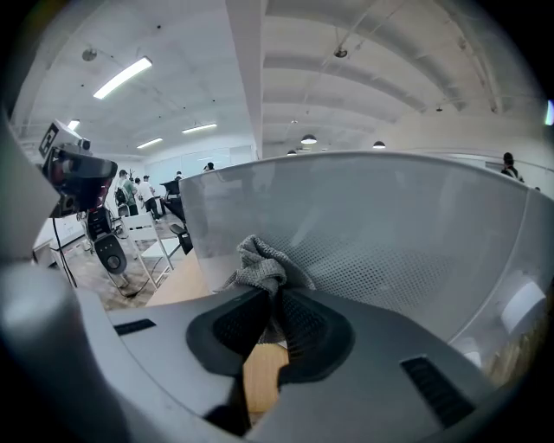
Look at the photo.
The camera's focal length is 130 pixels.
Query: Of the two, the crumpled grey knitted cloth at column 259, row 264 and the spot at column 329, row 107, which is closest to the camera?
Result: the crumpled grey knitted cloth at column 259, row 264
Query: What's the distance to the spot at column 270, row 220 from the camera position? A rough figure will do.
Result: 11 cm
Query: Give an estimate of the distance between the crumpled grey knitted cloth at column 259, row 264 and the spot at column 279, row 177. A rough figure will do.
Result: 7 cm
